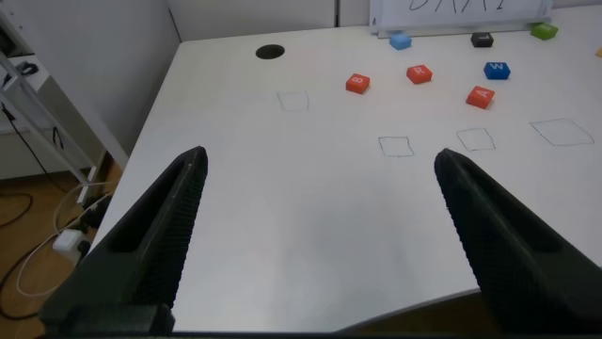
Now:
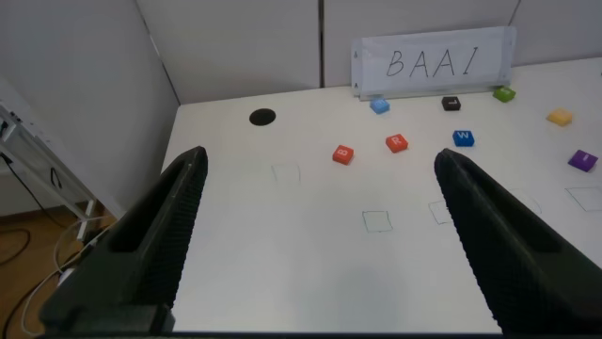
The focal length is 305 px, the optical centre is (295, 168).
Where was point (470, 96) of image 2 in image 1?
[504, 35]
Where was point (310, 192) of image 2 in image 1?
[320, 118]
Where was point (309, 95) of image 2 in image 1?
[323, 33]
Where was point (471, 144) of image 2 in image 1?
[506, 77]
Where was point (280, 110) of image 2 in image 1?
[290, 46]
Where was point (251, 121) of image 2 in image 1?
[257, 55]
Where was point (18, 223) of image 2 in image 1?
[21, 188]
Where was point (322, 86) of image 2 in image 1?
[336, 25]
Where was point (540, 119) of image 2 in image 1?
[588, 54]
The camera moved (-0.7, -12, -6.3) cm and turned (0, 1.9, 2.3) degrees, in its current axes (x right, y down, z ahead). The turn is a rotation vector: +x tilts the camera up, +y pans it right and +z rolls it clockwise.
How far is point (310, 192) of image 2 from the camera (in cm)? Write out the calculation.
Match in image 1: (320, 118)
Lens distortion: small
Corrected for the turn = (320, 118) rotated by (0, -1.9, -2.3) degrees = (308, 117)
Parallax in y = 117 - 192 = -75 px
Pixels from centre = 117 - 168 = -51 px
Depth = (focal length * move down - pixels from centre * move ahead) / parallax = (305 * (-12) - (-51) * (-6.3)) / (-75) = (-3660 - 321.3) / (-75) = -3981.3 / (-75) = 53.1 cm
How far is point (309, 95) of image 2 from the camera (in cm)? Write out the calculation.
Match in image 1: (323, 33)
Lens distortion: small
Corrected for the turn = (323, 33) rotated by (0, -1.9, -2.3) degrees = (307, 32)
Parallax in y = 32 - 95 = -63 px
Pixels from centre = 32 - 168 = -136 px
Depth = (focal length * move down - pixels from centre * move ahead) / parallax = (305 * (-12) - (-136) * (-6.3)) / (-63) = (-3660 - 856.8) / (-63) = -4516.8 / (-63) = 71.7 cm
